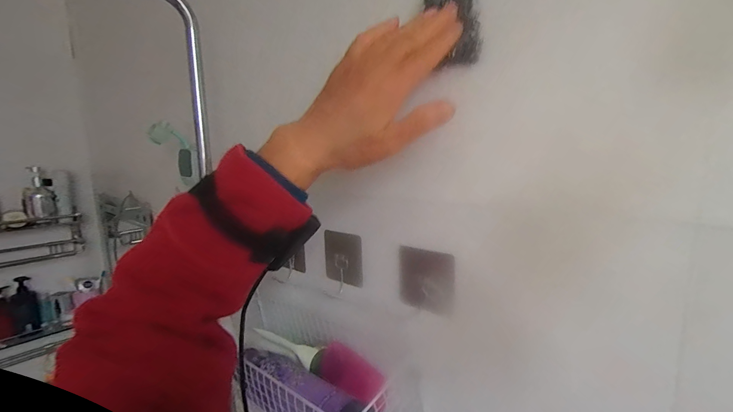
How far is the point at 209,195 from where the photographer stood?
27.1 centimetres

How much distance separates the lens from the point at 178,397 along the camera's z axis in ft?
0.907

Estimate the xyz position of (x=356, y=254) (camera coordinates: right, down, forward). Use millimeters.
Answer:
(-12, 60, 416)

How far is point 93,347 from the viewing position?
0.805ft

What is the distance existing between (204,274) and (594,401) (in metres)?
0.320

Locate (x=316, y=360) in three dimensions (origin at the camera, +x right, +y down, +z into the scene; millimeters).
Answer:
(-63, 195, 427)

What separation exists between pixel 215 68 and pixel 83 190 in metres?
1.035

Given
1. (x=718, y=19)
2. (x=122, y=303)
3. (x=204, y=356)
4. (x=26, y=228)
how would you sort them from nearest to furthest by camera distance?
(x=718, y=19), (x=122, y=303), (x=204, y=356), (x=26, y=228)

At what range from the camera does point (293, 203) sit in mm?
297

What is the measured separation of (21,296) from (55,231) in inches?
9.49

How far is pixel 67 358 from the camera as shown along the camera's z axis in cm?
24.0

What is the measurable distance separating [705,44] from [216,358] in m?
0.406

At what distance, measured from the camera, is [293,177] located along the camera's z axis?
0.276 m

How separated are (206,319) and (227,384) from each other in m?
0.068

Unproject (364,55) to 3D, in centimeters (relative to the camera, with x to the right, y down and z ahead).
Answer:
(-0.2, -12.6, 28.4)

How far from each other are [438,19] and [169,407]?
385 millimetres

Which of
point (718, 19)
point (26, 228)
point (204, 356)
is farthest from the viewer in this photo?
point (26, 228)

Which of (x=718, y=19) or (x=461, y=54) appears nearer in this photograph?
(x=718, y=19)

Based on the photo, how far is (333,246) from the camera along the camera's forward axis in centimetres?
44.0

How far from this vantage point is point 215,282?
274 millimetres

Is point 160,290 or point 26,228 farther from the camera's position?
point 26,228

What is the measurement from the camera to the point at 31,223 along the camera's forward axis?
1183mm
